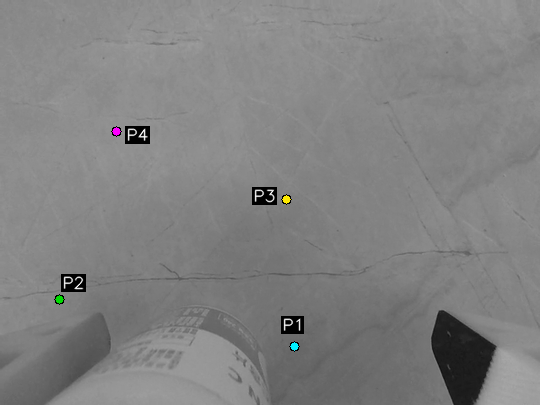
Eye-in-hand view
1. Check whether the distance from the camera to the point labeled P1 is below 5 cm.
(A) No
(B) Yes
(A) No
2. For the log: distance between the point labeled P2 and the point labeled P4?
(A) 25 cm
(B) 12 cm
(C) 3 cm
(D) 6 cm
(D) 6 cm
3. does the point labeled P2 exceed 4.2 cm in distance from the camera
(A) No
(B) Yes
(B) Yes
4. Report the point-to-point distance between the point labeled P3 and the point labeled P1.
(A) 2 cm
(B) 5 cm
(B) 5 cm
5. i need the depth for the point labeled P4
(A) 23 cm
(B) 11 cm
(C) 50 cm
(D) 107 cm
(B) 11 cm
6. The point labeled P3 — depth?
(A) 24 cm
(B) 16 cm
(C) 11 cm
(C) 11 cm
